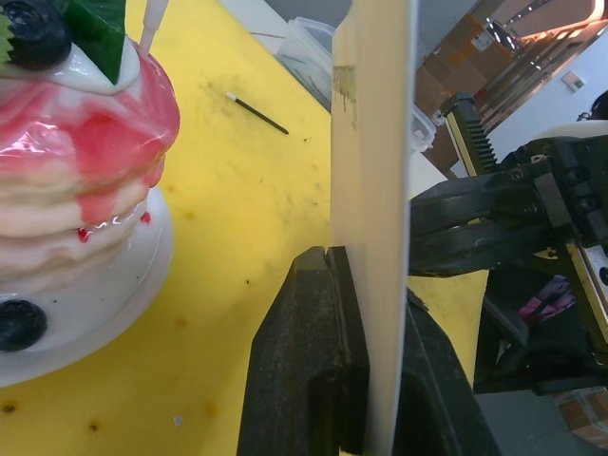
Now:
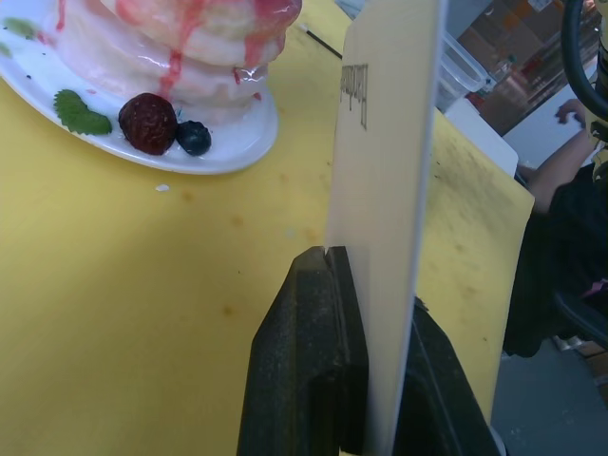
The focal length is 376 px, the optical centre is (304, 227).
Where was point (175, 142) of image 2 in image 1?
out of view
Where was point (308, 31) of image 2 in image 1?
[235, 100]
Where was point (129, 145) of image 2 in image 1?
out of view
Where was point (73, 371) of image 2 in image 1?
out of view
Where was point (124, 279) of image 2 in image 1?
out of view
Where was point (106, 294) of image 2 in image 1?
out of view
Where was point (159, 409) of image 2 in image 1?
out of view
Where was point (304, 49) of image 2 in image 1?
[228, 124]
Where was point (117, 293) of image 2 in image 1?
out of view
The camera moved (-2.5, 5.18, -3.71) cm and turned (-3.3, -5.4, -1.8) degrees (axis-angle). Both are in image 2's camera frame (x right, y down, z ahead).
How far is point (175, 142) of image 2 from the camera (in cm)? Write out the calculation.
Same point in image 1: out of view, so can't triangulate
Depth by eye ≈ 13.7 cm
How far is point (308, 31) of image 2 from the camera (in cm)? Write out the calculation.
Same point in image 1: (235, 100)
Lens distortion: small
Corrected for the turn = (235, 100) rotated by (3.3, 5.4, 1.8) degrees = (274, 76)
Parallax in y = 76 - 31 = 45 px
Pixels from centre = 76 - 227 = -151 px
Depth = (focal length × move down - pixels from centre × move ahead) / parallax = (376 × 5.18 - (-151) × (-3.71)) / 45 = (1947.68 - 560.21) / 45 = 1387.47 / 45 = 30.8 cm
